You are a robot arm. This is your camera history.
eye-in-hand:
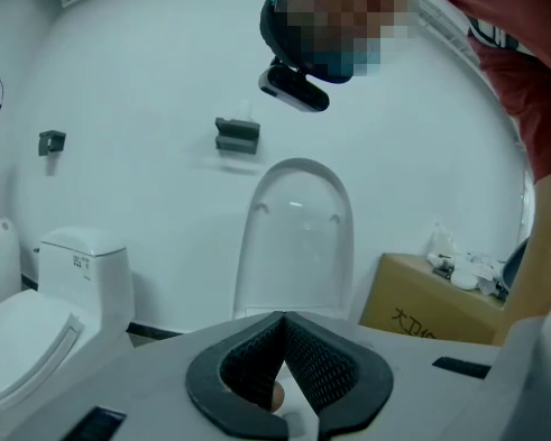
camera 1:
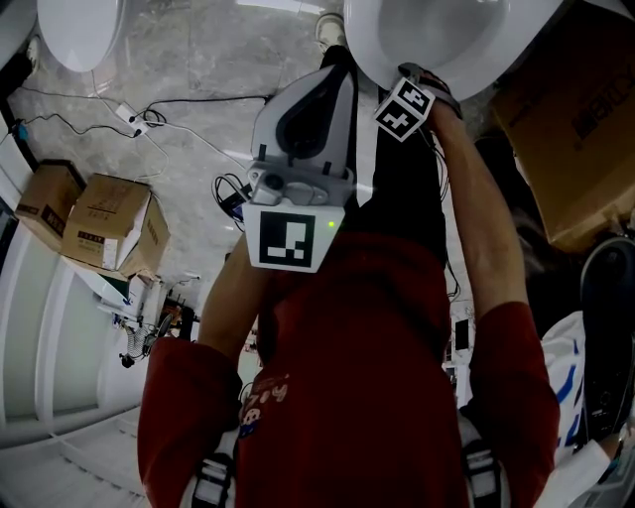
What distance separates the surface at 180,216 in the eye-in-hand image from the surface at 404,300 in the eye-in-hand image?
approx 110.4 centimeters
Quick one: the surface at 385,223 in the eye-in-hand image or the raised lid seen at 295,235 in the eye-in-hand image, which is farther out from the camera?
That would be the surface at 385,223 in the eye-in-hand image.
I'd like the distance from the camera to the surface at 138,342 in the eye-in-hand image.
It's 62.2 centimeters away.
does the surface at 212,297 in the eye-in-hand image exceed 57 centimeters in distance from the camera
Yes
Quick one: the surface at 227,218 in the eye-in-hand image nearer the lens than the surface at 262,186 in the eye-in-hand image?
No
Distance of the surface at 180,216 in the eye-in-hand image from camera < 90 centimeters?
Yes
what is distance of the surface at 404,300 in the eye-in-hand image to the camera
Somewhere near 65.0 centimeters.
